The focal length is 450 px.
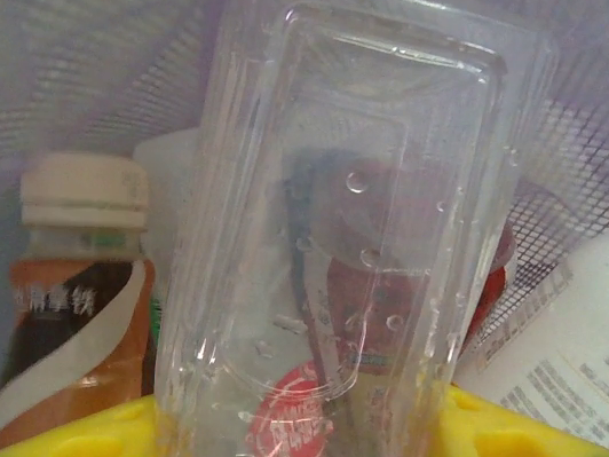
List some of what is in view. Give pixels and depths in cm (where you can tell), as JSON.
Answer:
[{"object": "clear plastic bottle", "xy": [339, 257]}, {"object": "cream cap", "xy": [85, 184], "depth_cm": 11.7}]

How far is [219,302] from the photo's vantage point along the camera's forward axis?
0.118 meters

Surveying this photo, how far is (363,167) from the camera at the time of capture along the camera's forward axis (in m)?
0.120

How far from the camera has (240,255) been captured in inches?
4.63

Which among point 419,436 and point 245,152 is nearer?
point 419,436

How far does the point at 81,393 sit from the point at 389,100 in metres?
0.107

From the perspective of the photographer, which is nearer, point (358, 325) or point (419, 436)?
point (419, 436)

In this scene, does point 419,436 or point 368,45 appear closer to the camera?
point 419,436

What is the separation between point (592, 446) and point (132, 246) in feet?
0.374

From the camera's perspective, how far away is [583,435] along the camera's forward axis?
105 mm

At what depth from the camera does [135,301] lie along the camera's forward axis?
0.407 feet

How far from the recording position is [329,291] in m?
0.124

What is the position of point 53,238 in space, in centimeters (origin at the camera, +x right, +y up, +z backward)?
(-6.7, -0.3, -11.6)

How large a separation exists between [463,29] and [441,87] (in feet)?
0.050

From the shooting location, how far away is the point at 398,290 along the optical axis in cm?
12.4

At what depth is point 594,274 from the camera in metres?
0.112

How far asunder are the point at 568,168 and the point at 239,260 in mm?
101

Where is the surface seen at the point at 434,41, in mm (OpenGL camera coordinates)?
(32, 46, -113)
